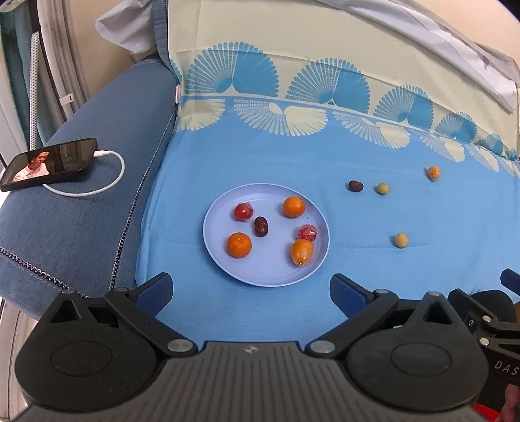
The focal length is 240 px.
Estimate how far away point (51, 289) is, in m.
0.176
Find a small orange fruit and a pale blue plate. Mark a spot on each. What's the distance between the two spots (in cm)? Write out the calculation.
Small orange fruit: at (433, 172), depth ≈ 50.7 cm
Pale blue plate: at (260, 276), depth ≈ 34.3 cm
Offset in the image plane ≈ 51.4 cm
Depth offset = 50.7 - 34.3 = 16.4 cm
Total distance = sqrt(offset in the image plane^2 + depth offset^2) = sqrt(51.4^2 + 16.4^2) = 54.0 cm
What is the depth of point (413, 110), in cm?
65.1
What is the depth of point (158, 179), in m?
0.436
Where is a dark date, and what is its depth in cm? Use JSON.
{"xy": [355, 186], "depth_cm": 46.6}
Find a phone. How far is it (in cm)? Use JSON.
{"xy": [49, 164], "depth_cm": 23.2}
